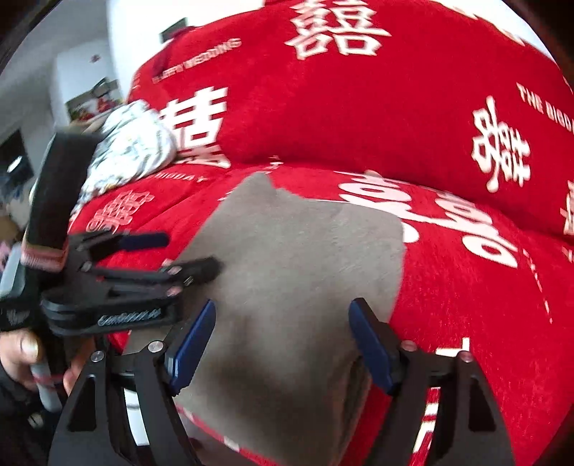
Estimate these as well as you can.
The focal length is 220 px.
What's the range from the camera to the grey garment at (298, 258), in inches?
7.2 inches
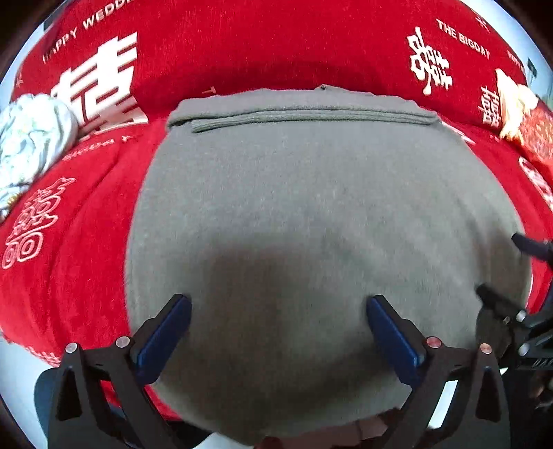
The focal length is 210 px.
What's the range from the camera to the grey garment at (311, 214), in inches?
5.0 inches
